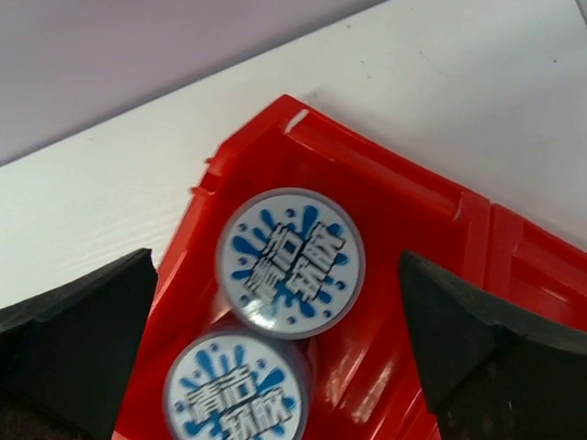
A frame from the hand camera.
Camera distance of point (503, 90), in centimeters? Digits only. 23.7
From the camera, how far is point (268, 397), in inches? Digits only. 7.1
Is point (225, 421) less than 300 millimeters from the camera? yes
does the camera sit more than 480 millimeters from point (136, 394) no
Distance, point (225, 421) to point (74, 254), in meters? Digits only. 0.152
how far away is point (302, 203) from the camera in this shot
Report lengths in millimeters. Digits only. 179
